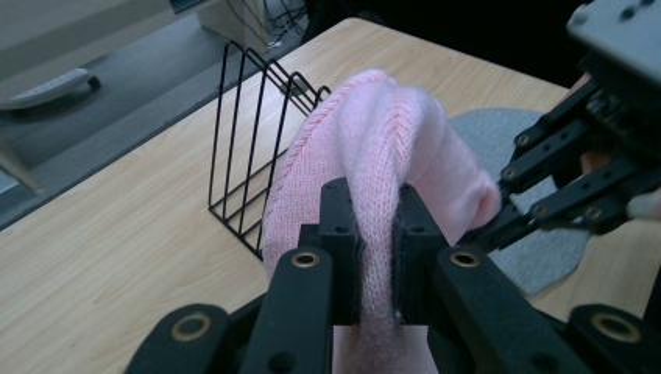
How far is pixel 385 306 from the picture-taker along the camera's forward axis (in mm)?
85

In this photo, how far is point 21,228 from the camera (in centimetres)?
41.8

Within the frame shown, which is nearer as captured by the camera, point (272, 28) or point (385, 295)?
point (385, 295)

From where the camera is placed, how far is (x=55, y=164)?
4.362ft

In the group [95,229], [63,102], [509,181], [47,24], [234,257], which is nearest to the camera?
[509,181]

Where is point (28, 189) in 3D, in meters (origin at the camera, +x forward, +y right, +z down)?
(1.226, -1.105, 0.008)

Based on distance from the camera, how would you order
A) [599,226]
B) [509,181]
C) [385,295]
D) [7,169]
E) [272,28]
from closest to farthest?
[385,295], [599,226], [509,181], [7,169], [272,28]

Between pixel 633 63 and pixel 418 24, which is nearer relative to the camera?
pixel 633 63

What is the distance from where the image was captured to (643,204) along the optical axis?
148mm

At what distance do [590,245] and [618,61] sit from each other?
28.0cm

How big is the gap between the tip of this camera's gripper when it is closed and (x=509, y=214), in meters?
0.113

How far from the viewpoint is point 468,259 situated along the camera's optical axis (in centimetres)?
7.2

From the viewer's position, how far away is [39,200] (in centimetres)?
121.5

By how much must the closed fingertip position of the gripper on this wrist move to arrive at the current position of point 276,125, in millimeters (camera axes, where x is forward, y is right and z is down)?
(394, -91, -100)

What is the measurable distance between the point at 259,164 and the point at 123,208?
0.586ft

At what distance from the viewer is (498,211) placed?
188 mm

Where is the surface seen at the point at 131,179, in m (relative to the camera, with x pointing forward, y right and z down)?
(0.456, -0.270, -0.010)

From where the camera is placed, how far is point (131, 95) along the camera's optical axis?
1576mm

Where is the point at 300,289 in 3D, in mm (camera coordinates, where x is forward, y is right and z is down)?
(62, -6, 19)

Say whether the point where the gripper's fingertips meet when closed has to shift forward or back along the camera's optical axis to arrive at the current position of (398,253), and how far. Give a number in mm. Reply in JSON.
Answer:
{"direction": "back", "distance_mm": 30}

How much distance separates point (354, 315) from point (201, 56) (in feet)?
6.350

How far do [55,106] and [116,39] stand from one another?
62.1 centimetres

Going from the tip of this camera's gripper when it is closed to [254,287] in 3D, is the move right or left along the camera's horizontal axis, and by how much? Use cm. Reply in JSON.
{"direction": "left", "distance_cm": 8.8}

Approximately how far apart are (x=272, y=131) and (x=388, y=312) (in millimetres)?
438

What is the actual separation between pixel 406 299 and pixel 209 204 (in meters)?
0.372

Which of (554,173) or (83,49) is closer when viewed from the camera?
(554,173)

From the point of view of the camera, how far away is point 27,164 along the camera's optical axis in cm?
134.0
